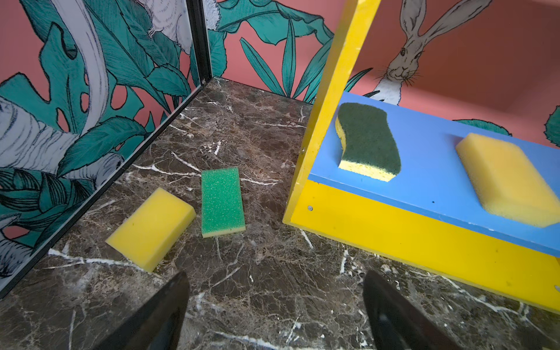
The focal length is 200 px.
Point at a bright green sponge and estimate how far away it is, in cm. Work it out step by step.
Location: (222, 201)
Edges: (216, 169), (224, 234)
Apparent span = √((224 - 216)² + (234 - 169)²) = 65 px
Actual span ≈ 11.5 cm
Distance from the camera = focal length · actual span / apparent span = 200 · 11.5 / 65 = 35.4 cm
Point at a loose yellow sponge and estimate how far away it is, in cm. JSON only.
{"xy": [152, 226], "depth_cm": 29.2}
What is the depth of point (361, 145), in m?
0.240
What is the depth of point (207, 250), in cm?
31.0
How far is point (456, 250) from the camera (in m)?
0.347
